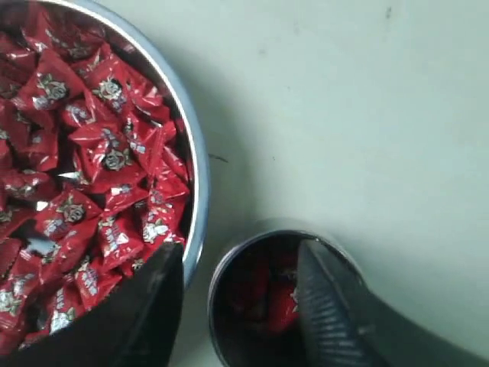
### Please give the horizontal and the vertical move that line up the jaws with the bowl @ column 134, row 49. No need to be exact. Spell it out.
Left by six centimetres and up by six centimetres.

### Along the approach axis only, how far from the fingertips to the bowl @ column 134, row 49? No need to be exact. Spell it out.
Twelve centimetres.

